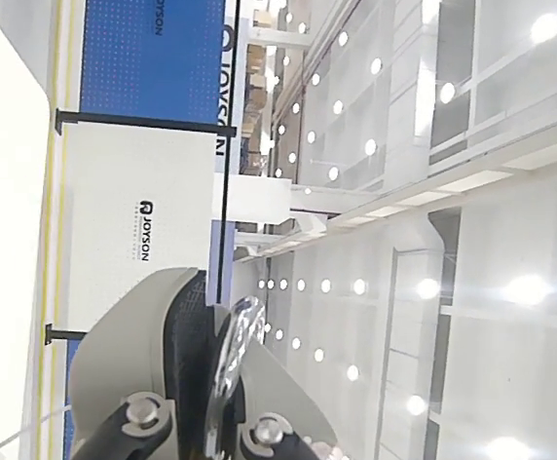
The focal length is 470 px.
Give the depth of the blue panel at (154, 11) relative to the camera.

about 291 cm

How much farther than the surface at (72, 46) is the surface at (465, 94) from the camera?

about 415 cm

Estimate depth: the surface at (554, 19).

about 600 cm

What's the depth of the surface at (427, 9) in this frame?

about 744 cm

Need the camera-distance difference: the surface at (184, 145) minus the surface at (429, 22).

about -443 cm

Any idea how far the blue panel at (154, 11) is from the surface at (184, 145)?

about 78 cm

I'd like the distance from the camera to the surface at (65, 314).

about 290 cm

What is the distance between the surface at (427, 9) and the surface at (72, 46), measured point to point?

about 599 cm

